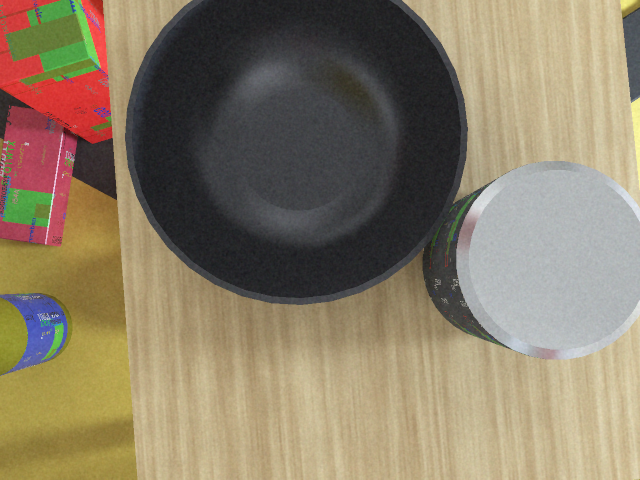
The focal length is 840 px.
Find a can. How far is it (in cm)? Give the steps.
Location: (540, 261)
Opposite edges: (531, 163), (531, 356)
Apparent size = 356 - 163 = 193 px
Actual size: about 7.1 cm
Depth = focal length * actual size / apparent size = 840 * 7.1 / 193 = 30.9 cm
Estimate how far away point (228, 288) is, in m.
0.37
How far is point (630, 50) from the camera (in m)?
0.75
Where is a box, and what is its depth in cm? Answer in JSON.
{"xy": [35, 177], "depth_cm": 71.2}
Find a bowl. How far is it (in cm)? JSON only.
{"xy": [296, 143], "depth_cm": 41.7}
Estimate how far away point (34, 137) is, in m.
0.71
